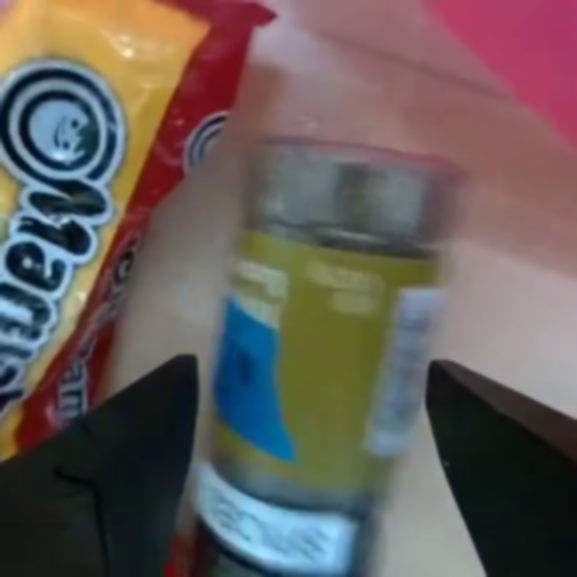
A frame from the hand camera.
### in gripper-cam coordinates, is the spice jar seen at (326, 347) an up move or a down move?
In my own camera frame, to point at the spice jar seen at (326, 347) I have to go up.

